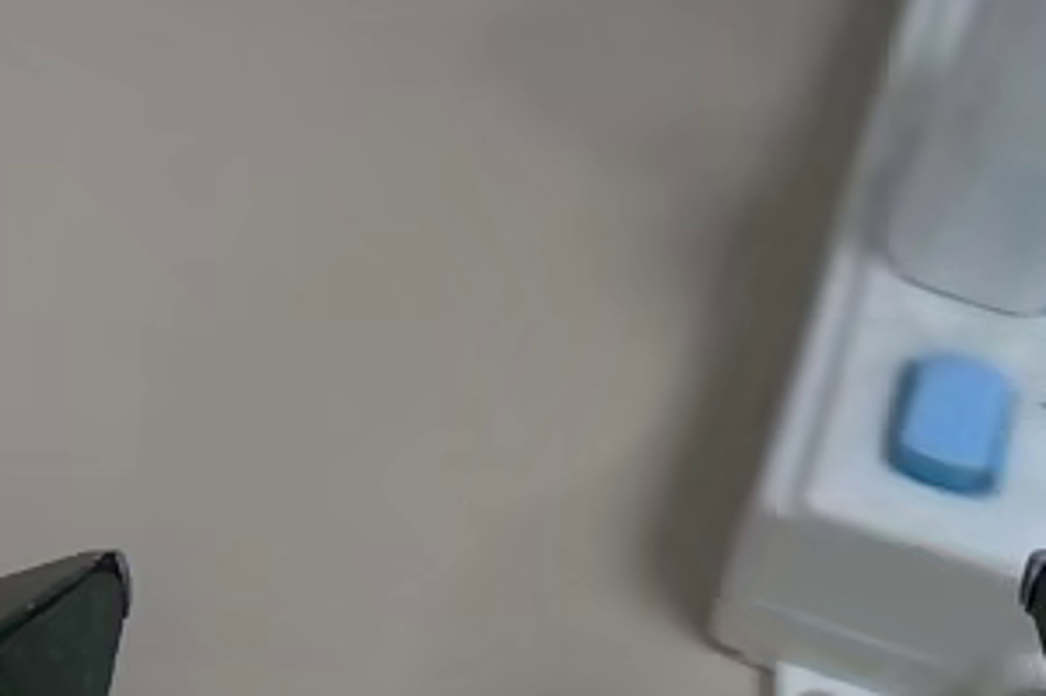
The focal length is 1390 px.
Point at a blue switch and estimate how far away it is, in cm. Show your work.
Location: (949, 407)
Opposite edges: (892, 410), (1009, 434)
Size in the image = sqrt((1009 - 892)^2 + (434 - 410)^2) = 119 px
Physical size: about 1.4 cm
Distance = focal length * physical size / size in the image = 1390 * 1.4 / 119 = 16.4 cm
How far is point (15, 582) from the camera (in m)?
0.101
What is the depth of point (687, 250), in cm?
22.7
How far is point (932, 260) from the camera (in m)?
0.177
